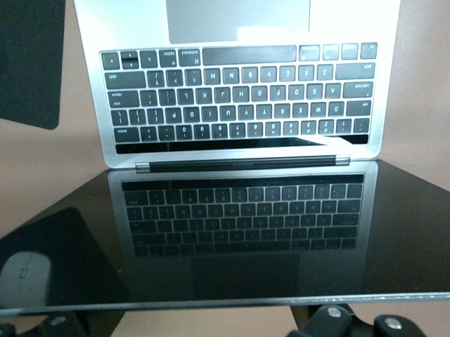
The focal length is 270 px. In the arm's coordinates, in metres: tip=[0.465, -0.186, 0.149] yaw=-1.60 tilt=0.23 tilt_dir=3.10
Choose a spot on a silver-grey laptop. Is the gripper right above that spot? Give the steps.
Silver-grey laptop: pixel (200, 82)
Spot straight below the gripper: (218, 185)
Offset right in the picture ~ -0.015 m
Offset up in the picture ~ 0.112 m
Picture right, in the arm's axes = (cos(yaw), sin(yaw)) = (cos(-1.60), sin(-1.60)) = (-0.029, -1.000)
Picture up, in the arm's axes = (-sin(yaw), cos(yaw)) = (1.000, -0.029)
Move = offset right * picture right + offset up * picture up = -0.015 * (-0.029, -1.000) + 0.112 * (1.000, -0.029) = (0.112, 0.012) m
Target = tip + move = (0.465, -0.186) + (0.112, 0.012) = (0.577, -0.174) m
Distance to move = sqrt(0.112**2 + 0.012**2) = 0.113 m
Lined up (within 0.02 m)? 0.113 >= 0.02, so no
